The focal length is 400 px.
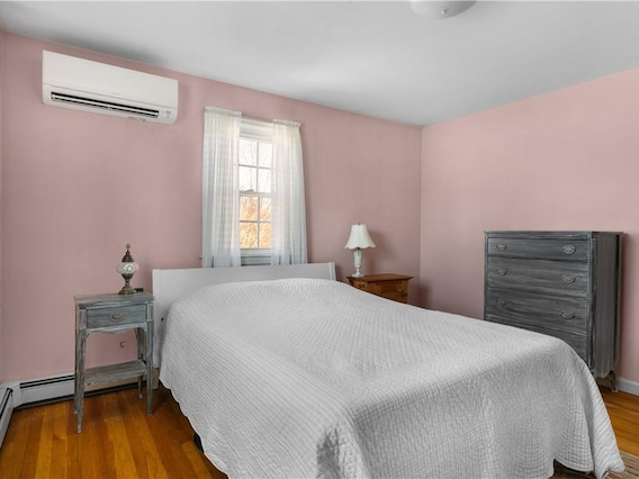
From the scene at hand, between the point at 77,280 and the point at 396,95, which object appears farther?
the point at 396,95

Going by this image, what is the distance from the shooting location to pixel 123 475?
1.82 meters

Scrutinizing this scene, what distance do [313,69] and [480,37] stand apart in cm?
114

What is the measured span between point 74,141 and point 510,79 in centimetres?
316

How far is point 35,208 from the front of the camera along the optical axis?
2.56 meters

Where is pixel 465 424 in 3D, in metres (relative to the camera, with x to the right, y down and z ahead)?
(0.51, 0.64, 1.37)

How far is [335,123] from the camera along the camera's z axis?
12.4ft

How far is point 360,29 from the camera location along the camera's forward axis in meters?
2.35

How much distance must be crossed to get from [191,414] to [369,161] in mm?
2862

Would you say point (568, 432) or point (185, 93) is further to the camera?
point (185, 93)

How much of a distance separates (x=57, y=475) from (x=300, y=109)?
3011 millimetres

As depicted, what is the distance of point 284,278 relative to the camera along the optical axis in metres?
3.27

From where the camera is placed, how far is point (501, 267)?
316 cm

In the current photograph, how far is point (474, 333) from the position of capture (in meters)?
1.90

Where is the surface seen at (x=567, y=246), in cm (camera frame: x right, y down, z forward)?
(173, 5, 276)

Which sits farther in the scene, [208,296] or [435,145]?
[435,145]

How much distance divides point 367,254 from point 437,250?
0.82 meters

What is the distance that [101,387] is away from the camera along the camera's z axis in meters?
2.77

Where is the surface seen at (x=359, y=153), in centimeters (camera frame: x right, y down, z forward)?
(39, -85, 392)

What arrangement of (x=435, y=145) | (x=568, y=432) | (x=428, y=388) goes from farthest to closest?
(x=435, y=145) > (x=568, y=432) > (x=428, y=388)

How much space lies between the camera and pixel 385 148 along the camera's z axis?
410 centimetres

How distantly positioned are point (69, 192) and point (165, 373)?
4.44 feet

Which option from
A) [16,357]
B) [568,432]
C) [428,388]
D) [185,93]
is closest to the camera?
[428,388]
